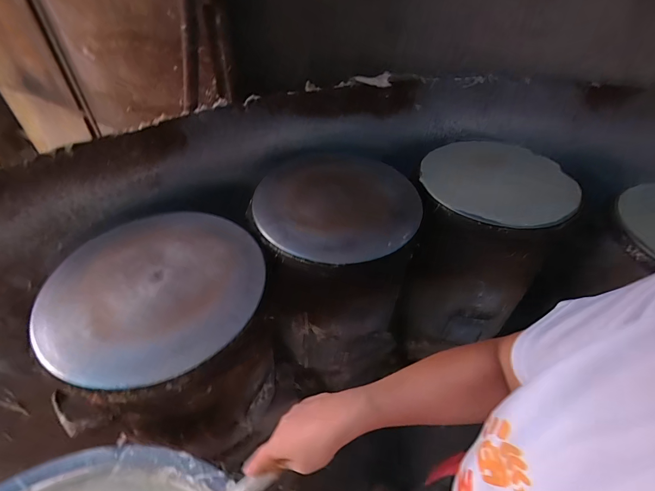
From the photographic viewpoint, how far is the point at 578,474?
0.215m

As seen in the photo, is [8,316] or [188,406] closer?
[188,406]

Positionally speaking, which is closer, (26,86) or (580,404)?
(580,404)

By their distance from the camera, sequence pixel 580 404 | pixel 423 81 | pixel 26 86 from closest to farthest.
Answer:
pixel 580 404, pixel 423 81, pixel 26 86

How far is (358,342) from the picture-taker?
2.972ft

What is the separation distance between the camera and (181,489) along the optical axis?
53.4 cm

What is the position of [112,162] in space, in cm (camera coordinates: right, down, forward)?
(-48.0, -18.6, 76.9)

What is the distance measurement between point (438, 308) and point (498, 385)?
626 millimetres

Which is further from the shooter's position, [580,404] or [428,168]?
[428,168]

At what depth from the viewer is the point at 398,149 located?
103.5cm

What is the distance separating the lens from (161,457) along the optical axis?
0.522 metres

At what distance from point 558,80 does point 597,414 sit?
108.7 centimetres

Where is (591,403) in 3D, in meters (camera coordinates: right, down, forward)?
(0.170, 0.102, 0.222)

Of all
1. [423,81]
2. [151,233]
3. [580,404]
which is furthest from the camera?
[423,81]

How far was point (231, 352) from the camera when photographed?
0.566 meters

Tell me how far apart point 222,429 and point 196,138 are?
0.672 metres

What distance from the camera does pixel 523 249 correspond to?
0.784m

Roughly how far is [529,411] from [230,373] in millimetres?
492

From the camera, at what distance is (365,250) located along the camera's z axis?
688mm

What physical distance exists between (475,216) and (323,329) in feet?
1.455

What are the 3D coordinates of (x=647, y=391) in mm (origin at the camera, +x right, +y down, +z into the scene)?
(182, 83, 195)

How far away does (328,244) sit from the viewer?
698mm

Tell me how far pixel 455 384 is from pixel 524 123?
0.962 m
